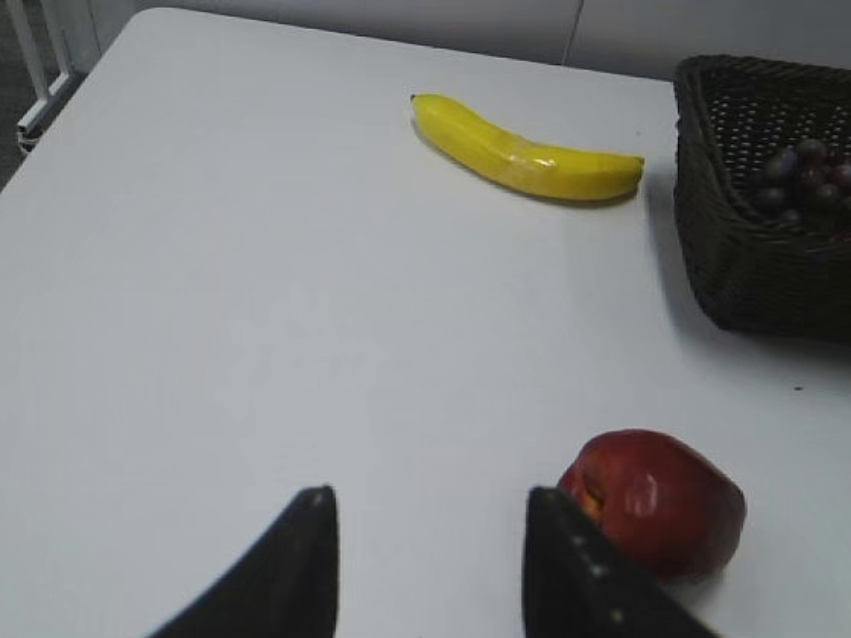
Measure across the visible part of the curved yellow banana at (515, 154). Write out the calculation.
Actual size ≈ 16.4 cm
Edges: (415, 124), (636, 192)
Size in the image = √((636 - 415)² + (192 - 124)²) = 231 px
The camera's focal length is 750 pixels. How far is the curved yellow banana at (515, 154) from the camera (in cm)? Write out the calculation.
Distance = focal length · actual size / size in the image = 750 · 16.4 / 231 = 53.2 cm
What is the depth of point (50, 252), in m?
0.45
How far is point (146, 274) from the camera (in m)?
0.45
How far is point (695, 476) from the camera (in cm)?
30.7
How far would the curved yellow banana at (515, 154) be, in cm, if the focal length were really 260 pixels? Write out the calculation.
Distance = focal length · actual size / size in the image = 260 · 16.4 / 231 = 18.5 cm
